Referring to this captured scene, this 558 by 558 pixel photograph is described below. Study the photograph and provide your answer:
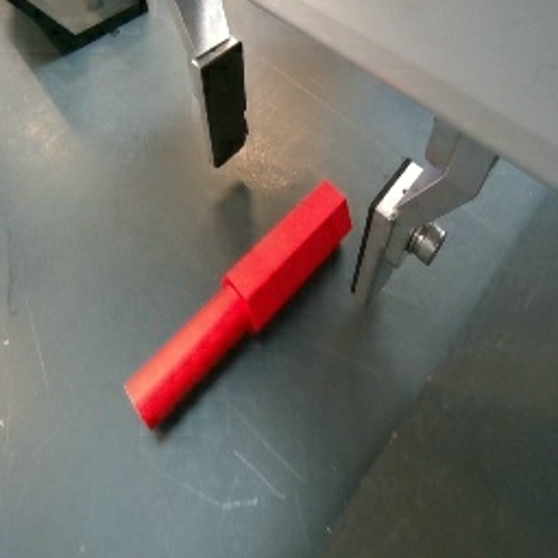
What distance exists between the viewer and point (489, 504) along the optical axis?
3.08 inches

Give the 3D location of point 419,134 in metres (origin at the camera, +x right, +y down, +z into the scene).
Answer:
(0.082, -0.060, 0.188)

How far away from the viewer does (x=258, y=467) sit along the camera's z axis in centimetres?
11.5

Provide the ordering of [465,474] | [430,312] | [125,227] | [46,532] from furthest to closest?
[125,227] > [430,312] > [46,532] > [465,474]

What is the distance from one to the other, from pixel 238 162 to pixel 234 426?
0.10 meters

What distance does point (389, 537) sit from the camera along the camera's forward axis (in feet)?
0.29

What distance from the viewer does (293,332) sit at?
137 mm

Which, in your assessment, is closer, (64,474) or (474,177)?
(474,177)

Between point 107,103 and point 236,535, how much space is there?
0.20 m

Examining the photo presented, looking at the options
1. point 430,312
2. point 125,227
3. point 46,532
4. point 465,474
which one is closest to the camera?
point 465,474

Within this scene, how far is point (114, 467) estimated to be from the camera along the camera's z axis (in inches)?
4.58

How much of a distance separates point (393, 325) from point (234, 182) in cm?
9.4

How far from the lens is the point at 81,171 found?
182 millimetres

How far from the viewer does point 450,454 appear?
0.09 metres

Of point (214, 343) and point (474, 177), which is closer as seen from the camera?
point (474, 177)

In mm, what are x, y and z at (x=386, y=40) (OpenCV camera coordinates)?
(23, -36, 68)

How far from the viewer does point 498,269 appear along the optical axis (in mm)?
147

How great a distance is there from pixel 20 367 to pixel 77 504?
0.05 meters

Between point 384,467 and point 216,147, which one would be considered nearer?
point 384,467

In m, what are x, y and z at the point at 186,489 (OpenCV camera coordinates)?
(-0.029, 0.053, 0.113)

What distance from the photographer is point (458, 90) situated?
0.06 metres

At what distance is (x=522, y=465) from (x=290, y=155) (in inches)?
5.54
